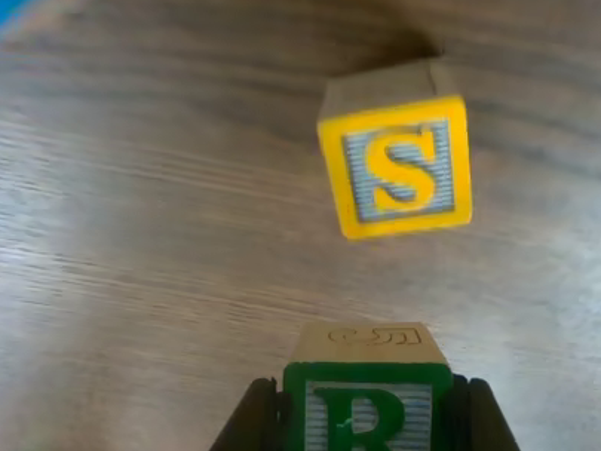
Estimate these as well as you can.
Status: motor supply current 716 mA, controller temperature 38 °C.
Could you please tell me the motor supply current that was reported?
716 mA

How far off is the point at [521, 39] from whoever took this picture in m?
About 0.114 m

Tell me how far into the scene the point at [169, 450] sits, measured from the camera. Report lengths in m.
About 0.229 m

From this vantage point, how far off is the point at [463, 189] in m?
About 0.104 m

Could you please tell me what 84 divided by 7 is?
12

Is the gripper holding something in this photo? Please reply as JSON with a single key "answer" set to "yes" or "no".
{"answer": "yes"}

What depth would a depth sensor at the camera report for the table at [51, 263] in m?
About 0.173 m

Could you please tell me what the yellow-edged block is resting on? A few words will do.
On a wooden surface

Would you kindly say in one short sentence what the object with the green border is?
It is a toy alphabet block.

